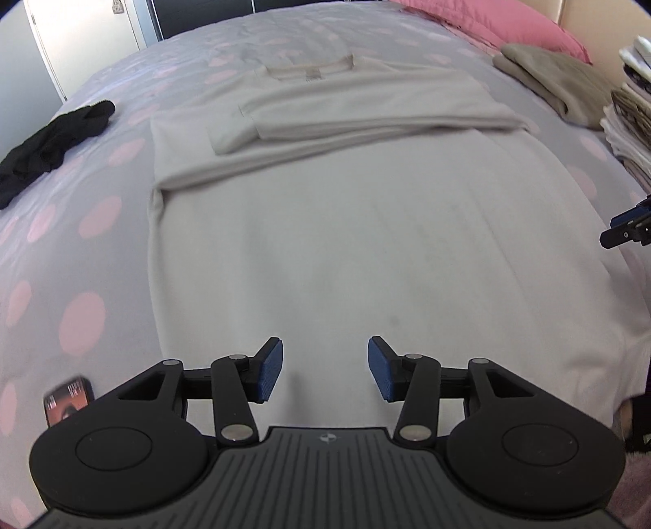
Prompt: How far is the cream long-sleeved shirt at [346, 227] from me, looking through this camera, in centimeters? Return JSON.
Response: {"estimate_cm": 26.1}

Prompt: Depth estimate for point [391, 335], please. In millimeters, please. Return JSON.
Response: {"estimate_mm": 210}

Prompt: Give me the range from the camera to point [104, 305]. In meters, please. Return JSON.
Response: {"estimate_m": 0.234}

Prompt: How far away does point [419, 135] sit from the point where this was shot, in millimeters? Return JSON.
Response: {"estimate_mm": 338}

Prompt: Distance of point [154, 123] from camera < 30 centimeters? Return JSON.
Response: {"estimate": false}

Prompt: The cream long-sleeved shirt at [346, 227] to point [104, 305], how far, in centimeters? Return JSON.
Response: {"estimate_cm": 24.3}

